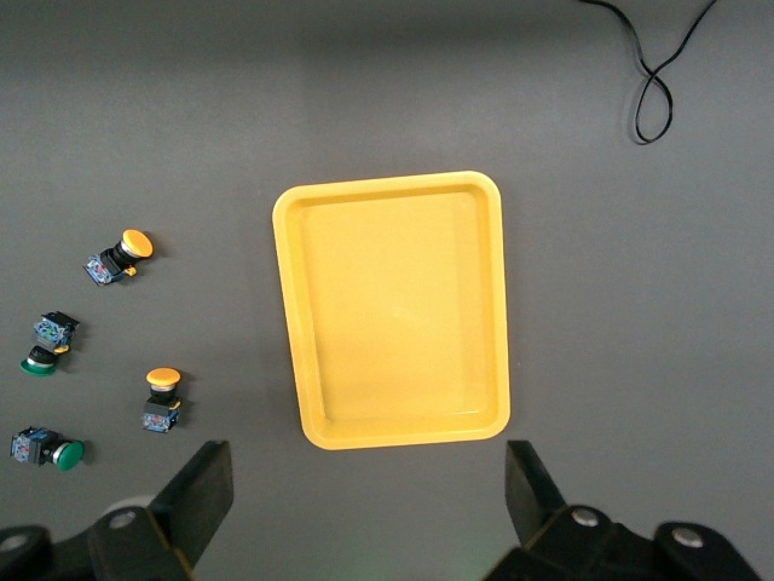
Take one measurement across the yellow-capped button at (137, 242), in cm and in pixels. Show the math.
Actual span ≈ 3.8 cm
Edges: (128, 230), (148, 256)
Apparent span = √((148 − 128)² + (256 − 230)²) = 33 px
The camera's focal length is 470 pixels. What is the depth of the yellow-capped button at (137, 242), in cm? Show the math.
Distance = focal length × actual span ÷ apparent span = 470 × 3.8 ÷ 33 = 54.1 cm
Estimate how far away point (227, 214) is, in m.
0.577
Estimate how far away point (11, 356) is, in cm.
62.6
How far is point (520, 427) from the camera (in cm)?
62.1
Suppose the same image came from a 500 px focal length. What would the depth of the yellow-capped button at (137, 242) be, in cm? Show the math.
Distance = focal length × actual span ÷ apparent span = 500 × 3.8 ÷ 33 = 57.6 cm
